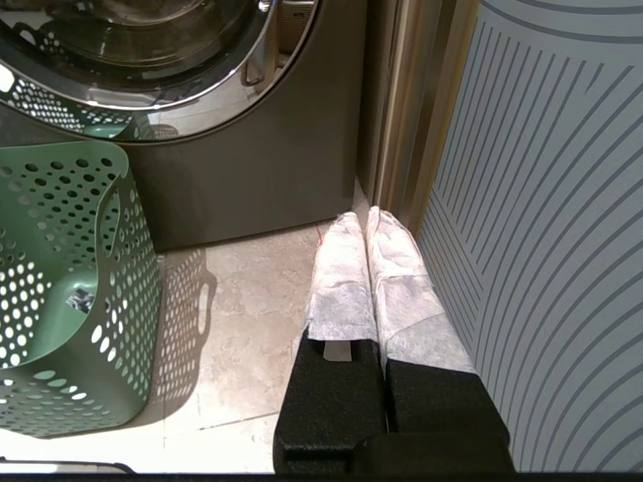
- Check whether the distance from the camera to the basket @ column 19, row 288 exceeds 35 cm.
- yes
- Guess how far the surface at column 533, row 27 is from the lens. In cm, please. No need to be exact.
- approx. 25 cm
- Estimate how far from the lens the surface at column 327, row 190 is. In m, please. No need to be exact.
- approx. 0.87 m
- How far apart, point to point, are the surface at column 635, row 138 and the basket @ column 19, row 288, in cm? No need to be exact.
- approx. 88 cm
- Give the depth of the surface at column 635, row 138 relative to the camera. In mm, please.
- approx. 195 mm
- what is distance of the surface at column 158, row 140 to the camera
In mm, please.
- approx. 686 mm
